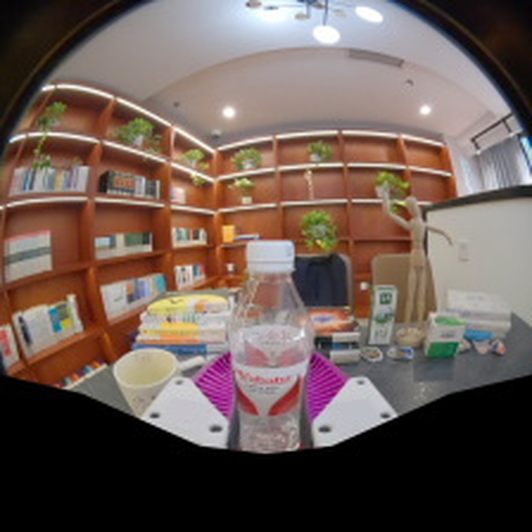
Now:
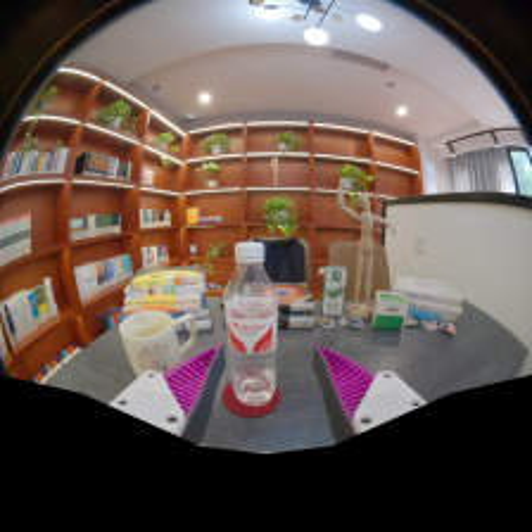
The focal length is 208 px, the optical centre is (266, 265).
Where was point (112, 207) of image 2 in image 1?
[142, 226]
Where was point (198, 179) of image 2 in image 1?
[231, 196]
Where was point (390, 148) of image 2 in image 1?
[421, 151]
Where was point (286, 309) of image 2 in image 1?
[326, 341]
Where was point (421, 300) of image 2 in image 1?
[474, 318]
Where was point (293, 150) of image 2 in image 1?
[325, 161]
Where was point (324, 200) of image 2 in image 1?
[361, 211]
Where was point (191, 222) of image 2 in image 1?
[227, 240]
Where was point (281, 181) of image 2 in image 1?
[316, 194]
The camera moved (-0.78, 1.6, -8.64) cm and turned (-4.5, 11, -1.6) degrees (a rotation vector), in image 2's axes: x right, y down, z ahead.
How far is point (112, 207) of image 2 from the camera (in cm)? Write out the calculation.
Match in image 1: (142, 226)
Lens distortion: too large to triangulate
Estimated depth ≈ 146.4 cm
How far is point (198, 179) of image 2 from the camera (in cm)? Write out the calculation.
Match in image 1: (231, 196)
Lens distortion: too large to triangulate
Estimated depth ≈ 246.8 cm
